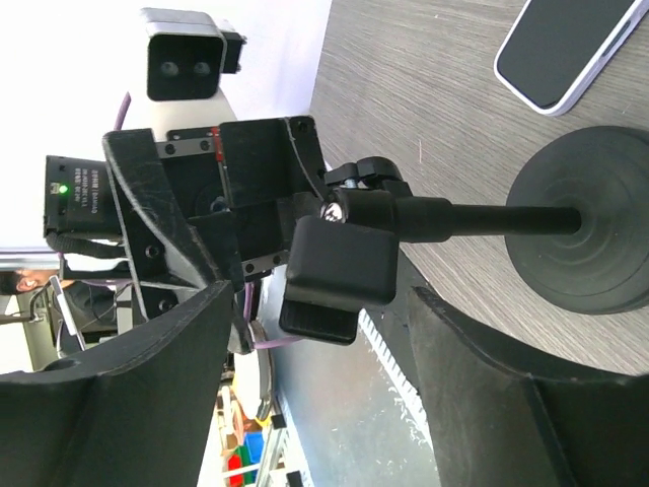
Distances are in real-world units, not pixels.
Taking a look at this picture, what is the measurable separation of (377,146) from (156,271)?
12.79 inches

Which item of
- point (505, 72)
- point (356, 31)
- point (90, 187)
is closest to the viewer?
point (90, 187)

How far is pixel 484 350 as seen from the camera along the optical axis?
82 millimetres

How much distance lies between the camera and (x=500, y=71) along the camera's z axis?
0.950 ft

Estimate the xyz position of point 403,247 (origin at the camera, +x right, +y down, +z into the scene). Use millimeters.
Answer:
(82, 4, 421)

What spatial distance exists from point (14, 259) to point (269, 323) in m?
0.480

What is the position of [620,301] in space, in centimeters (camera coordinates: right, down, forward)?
(16.0, 3.2, 21.4)

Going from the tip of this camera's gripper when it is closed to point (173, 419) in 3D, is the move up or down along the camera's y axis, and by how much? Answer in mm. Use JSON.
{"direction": "down", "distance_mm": 22}

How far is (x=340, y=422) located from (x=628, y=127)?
48.6 cm

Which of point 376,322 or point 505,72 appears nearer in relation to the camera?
point 505,72

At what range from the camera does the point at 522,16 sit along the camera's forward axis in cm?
27.1

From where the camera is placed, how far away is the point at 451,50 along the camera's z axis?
351 mm

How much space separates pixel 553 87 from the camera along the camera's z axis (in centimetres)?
25.1

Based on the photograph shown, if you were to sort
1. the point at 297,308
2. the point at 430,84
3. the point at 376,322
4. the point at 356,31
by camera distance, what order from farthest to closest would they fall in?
the point at 356,31 → the point at 376,322 → the point at 430,84 → the point at 297,308

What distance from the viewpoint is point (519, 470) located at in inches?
2.62

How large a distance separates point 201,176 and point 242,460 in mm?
2780

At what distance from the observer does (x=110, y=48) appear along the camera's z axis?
1.846ft

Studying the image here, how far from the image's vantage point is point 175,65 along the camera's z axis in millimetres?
211

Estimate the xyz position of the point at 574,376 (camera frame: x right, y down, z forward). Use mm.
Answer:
(39, 21, 61)

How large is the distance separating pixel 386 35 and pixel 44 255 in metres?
0.671

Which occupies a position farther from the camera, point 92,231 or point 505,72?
point 505,72

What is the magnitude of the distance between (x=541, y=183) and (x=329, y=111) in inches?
15.51

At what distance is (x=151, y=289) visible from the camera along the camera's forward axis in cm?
20.5

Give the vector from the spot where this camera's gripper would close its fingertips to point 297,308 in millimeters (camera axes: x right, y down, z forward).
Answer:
(-10, 11, 26)

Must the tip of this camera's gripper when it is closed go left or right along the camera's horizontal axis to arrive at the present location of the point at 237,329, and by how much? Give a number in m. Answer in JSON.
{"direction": "left", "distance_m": 0.034}

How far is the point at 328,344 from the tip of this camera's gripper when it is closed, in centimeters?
46.5

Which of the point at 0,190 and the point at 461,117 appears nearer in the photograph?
the point at 461,117
